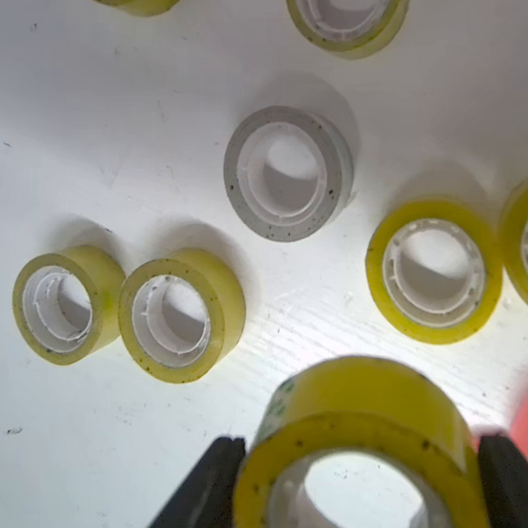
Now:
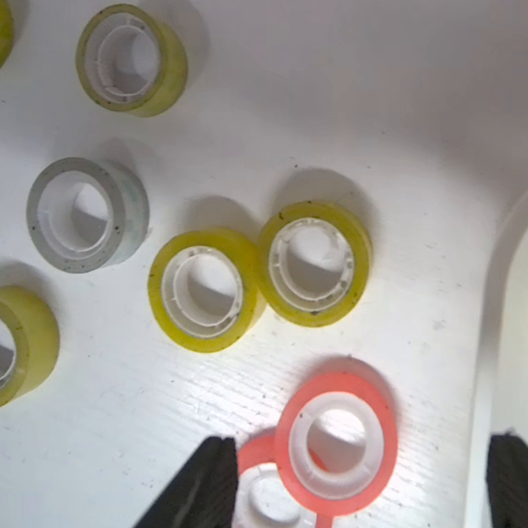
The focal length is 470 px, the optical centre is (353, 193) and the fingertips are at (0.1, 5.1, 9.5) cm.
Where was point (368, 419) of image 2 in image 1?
out of view
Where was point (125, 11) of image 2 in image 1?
out of view
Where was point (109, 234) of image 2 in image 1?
[321, 198]
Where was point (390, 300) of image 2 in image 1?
out of view
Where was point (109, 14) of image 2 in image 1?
out of view
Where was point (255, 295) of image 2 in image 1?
[501, 282]
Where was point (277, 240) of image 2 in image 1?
out of view
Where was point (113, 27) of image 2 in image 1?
out of view
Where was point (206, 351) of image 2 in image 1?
[432, 342]
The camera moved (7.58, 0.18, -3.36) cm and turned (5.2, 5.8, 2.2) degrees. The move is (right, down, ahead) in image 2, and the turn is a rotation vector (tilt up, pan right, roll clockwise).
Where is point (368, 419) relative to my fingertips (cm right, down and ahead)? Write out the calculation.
Same point in image 1: out of view, so can't triangulate
Estimated depth: about 19.8 cm
Right of the camera: about 0.6 cm
Down from the camera: about 8.9 cm
Offset = (right, down, depth) - fingertips = (0.6, 8.9, 19.8) - (0.1, 5.1, 9.5) = (0.5, 3.8, 10.3) cm
Would closing now pinch that exact spot? no
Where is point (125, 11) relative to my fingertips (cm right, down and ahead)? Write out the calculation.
Same point in image 1: out of view, so can't triangulate
Estimated depth: about 19.7 cm
Right of the camera: about -9.6 cm
Down from the camera: about -7.1 cm
Offset = (right, down, depth) - fingertips = (-9.6, -7.1, 19.7) - (0.1, 5.1, 9.5) = (-9.7, -12.2, 10.2) cm
Would closing now pinch that exact spot? no
